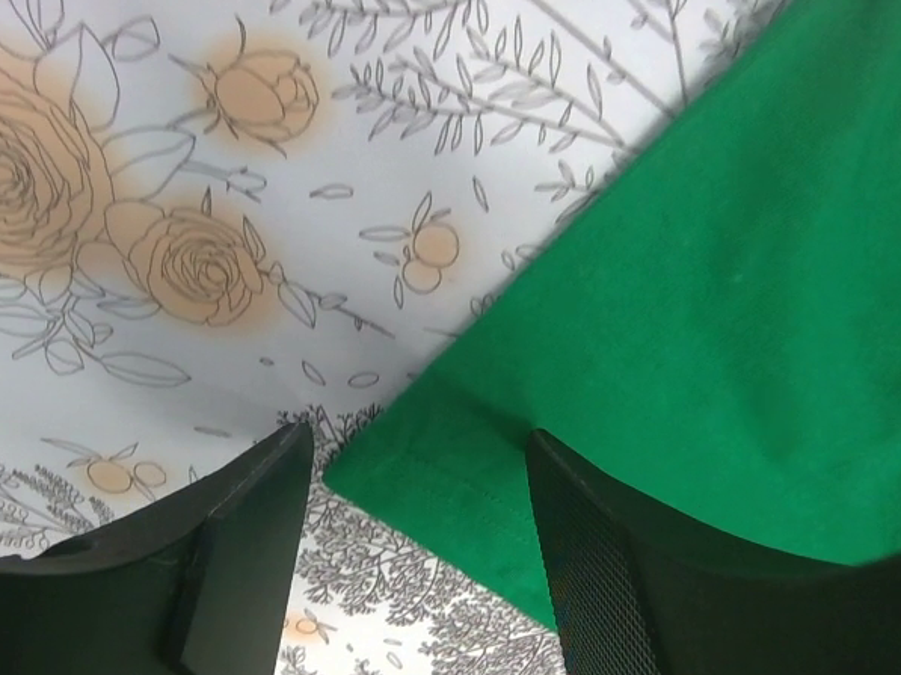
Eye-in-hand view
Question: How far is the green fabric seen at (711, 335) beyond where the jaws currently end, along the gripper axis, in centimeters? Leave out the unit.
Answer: 1.3

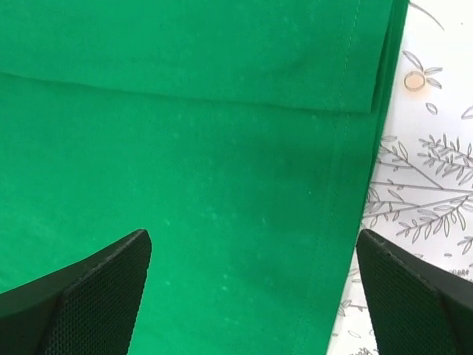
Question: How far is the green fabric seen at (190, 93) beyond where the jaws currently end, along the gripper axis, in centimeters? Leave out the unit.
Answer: 9.5

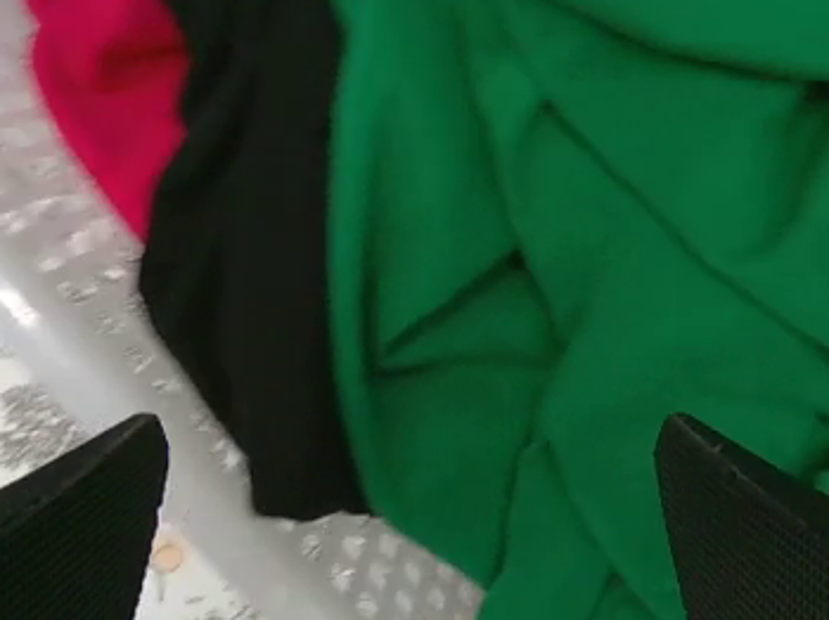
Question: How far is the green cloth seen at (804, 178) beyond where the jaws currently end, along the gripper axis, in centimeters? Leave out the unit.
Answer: 6.2

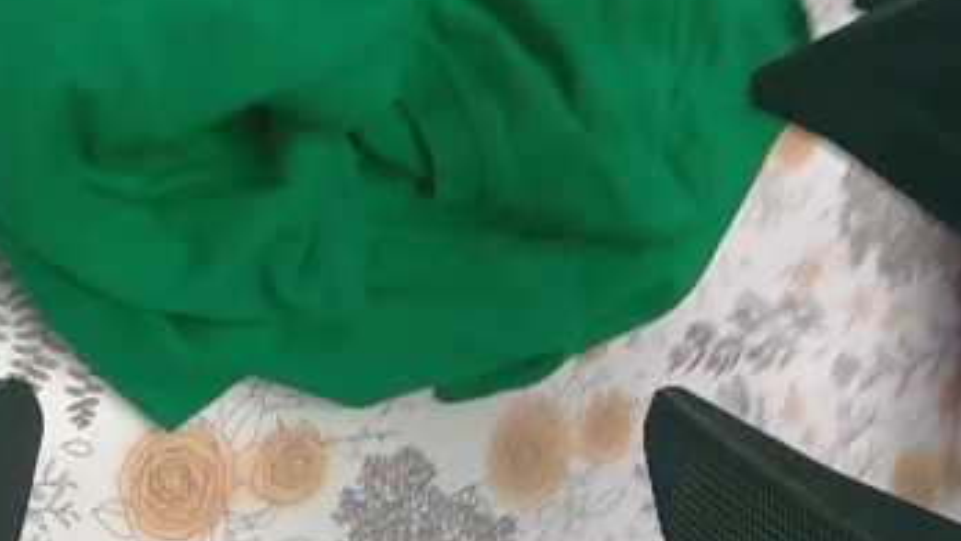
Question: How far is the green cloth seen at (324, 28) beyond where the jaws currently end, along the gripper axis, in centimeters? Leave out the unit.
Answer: 15.9

